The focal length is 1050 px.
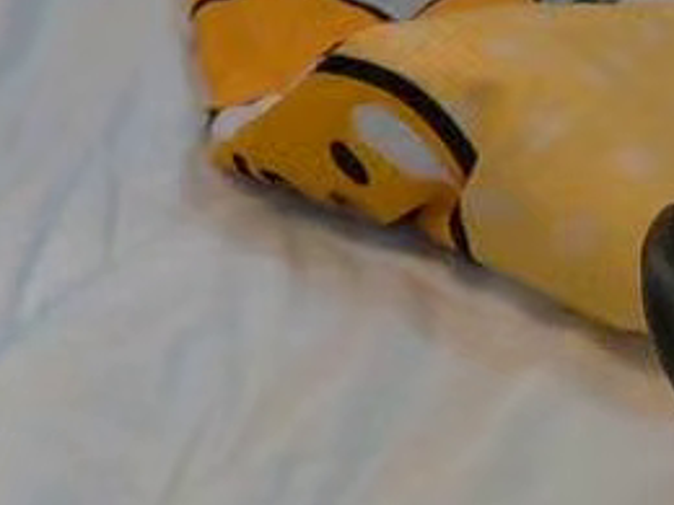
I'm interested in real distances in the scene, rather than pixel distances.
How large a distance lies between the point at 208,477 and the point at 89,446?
3.1 centimetres

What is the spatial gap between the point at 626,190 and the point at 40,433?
0.165 m

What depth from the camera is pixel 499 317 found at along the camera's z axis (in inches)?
11.88

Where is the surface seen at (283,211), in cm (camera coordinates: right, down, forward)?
(-1.7, -1.3, 33.3)

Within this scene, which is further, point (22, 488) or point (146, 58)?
point (146, 58)

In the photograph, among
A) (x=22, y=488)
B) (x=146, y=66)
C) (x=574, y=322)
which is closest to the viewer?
(x=22, y=488)

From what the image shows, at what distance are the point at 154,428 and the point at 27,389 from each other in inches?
1.46

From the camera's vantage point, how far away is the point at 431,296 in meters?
0.307

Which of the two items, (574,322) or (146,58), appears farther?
(146,58)

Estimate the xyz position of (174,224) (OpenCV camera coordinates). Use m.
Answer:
(-0.051, -0.009, 0.328)

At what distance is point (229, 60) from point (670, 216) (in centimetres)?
30.2

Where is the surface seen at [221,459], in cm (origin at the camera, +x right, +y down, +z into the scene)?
(-2.9, 5.1, 26.4)

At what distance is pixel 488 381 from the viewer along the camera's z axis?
28.5 centimetres

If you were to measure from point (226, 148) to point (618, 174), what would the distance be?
12.2 cm

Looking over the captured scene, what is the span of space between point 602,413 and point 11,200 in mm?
190

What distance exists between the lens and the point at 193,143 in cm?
36.0

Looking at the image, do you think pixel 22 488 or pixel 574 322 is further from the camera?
pixel 574 322

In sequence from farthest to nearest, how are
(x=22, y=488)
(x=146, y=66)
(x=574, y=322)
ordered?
(x=146, y=66) → (x=574, y=322) → (x=22, y=488)

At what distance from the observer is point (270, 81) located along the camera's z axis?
1.244 feet

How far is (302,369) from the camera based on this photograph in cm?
28.6

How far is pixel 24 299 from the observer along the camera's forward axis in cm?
30.2

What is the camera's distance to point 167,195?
339 mm

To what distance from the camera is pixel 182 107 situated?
0.377m
